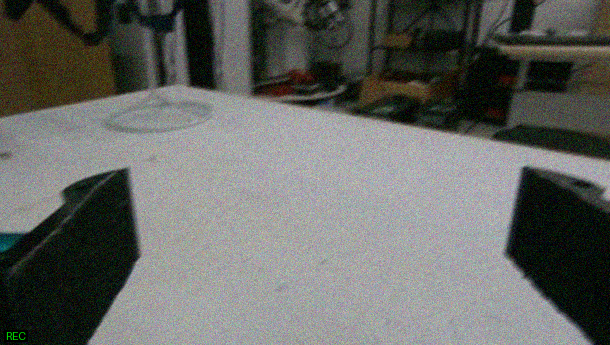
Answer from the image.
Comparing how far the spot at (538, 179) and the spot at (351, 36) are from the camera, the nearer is the spot at (538, 179).
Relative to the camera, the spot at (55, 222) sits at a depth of 61 millimeters.
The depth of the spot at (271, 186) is 314 millimeters.
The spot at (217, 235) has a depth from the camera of 247 millimeters.
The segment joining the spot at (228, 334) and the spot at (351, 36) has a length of 3510 millimeters.
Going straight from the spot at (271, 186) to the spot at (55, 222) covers 253 millimeters.
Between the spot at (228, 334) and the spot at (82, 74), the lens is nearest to the spot at (228, 334).
